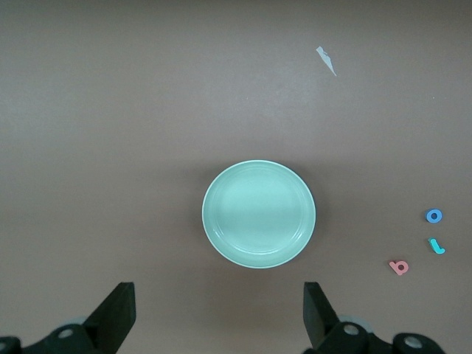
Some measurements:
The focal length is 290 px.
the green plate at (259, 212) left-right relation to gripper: right
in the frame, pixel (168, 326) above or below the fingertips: below
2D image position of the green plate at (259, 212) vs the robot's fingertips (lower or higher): higher
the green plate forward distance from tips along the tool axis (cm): 35.7
